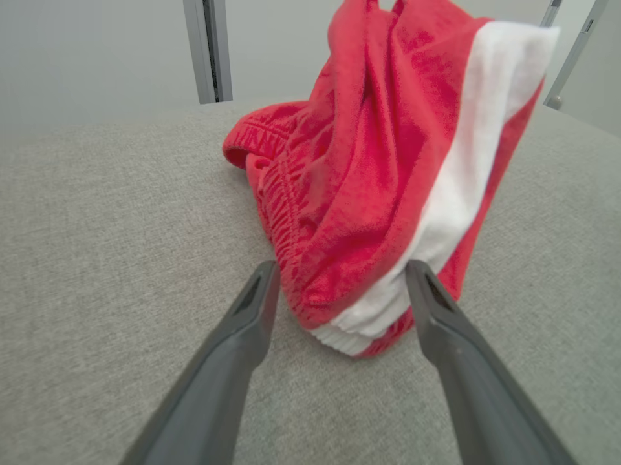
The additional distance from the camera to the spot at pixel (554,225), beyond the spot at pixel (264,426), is 0.096 metres.
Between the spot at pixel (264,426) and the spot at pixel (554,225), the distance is 0.224 metres.
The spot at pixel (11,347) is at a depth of 0.127 metres.
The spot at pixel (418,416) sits 0.119 metres from the camera.
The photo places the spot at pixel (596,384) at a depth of 0.132 metres.
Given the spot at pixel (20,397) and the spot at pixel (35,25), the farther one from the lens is the spot at pixel (35,25).
